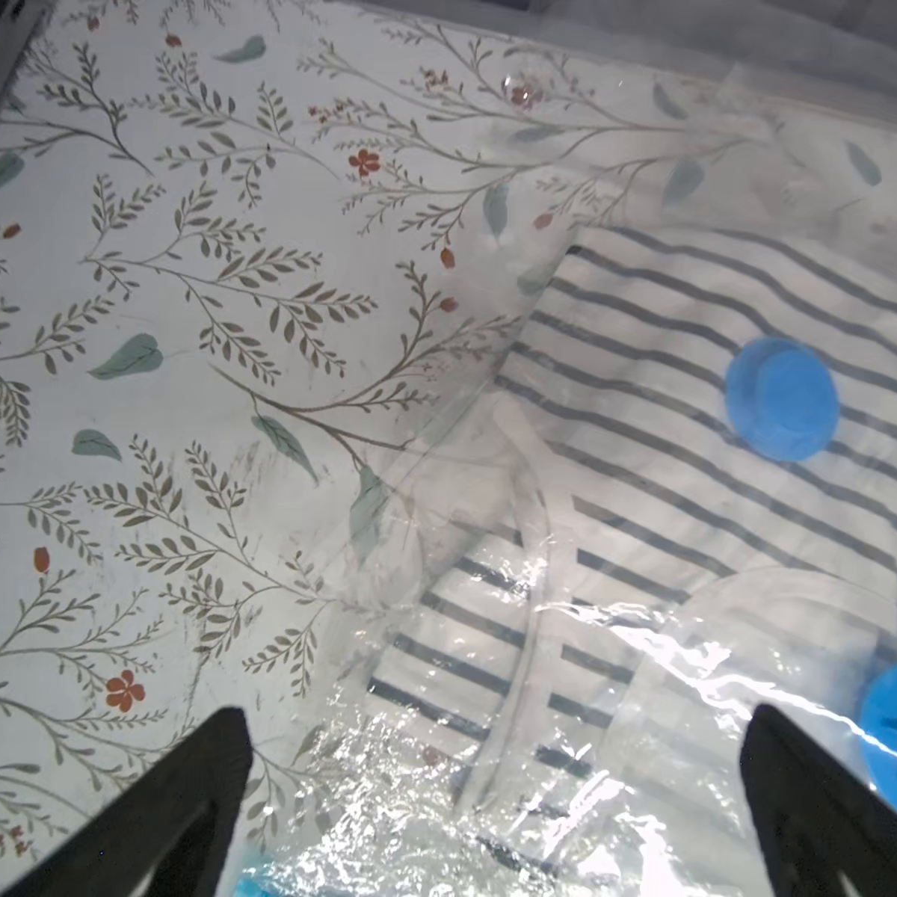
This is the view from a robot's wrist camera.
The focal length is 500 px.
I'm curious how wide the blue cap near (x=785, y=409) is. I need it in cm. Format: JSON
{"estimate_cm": 4.9}
